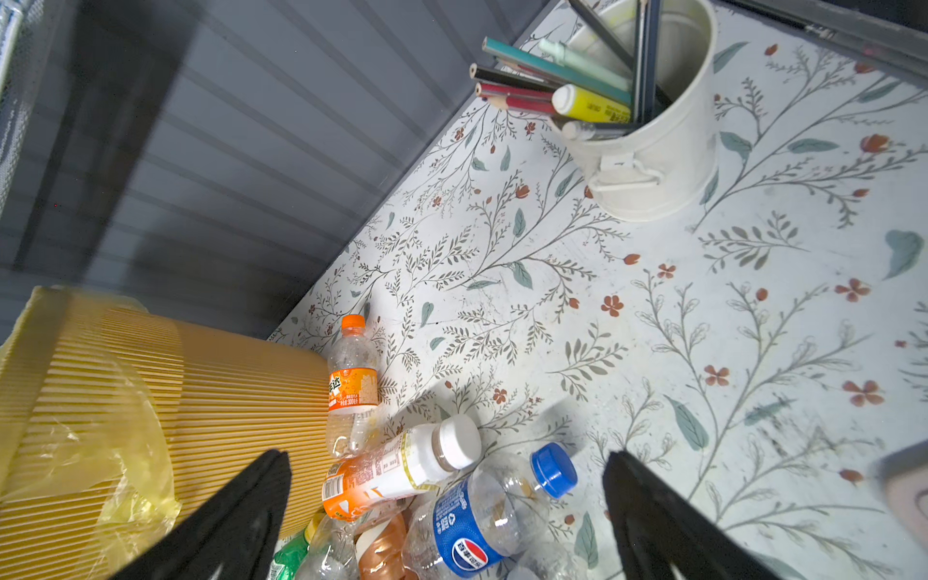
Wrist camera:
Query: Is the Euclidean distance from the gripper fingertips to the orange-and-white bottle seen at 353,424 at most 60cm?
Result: yep
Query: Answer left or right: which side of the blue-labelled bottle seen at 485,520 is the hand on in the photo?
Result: left
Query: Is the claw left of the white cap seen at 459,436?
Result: yep
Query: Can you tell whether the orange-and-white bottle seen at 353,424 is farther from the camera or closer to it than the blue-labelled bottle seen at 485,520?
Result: farther
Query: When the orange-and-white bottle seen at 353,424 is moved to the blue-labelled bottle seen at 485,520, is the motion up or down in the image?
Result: down
